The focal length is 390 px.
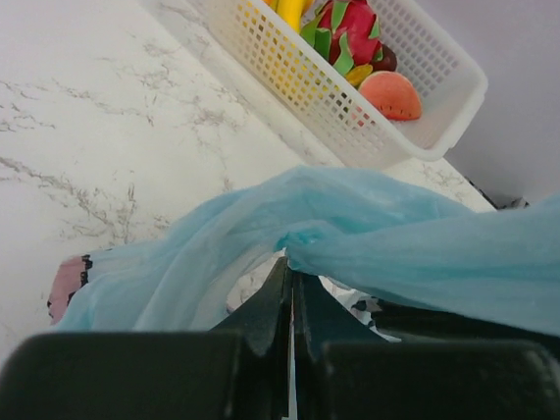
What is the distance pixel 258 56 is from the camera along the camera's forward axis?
0.447 m

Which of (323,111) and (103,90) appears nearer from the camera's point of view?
(103,90)

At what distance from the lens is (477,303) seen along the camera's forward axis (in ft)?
0.267

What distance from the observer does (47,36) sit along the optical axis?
1.299 ft

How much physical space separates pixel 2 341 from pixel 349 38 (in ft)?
1.457

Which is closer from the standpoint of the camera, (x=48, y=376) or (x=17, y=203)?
(x=48, y=376)

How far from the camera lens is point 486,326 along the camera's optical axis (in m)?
0.082

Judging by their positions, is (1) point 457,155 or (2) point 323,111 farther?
(1) point 457,155

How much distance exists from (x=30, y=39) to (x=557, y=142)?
65.1cm

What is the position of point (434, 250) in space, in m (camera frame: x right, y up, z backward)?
(0.034, -0.009, -0.084)

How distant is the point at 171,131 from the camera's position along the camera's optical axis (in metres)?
0.400

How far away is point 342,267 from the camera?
0.102m

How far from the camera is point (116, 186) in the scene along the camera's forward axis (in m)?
0.352

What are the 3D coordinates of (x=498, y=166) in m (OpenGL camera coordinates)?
(0.345, 0.069, -0.589)

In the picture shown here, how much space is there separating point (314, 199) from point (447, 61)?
1.725 feet

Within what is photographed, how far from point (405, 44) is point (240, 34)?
25.3 centimetres

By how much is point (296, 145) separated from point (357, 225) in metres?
0.367

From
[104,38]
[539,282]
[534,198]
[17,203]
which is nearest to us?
[539,282]

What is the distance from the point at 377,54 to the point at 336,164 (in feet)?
0.542

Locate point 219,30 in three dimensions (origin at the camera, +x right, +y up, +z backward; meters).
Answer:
(-0.073, 0.215, -0.467)

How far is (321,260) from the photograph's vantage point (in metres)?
0.106

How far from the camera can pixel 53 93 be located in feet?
1.215

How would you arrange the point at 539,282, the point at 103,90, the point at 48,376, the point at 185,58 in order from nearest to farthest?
the point at 48,376 < the point at 539,282 < the point at 103,90 < the point at 185,58
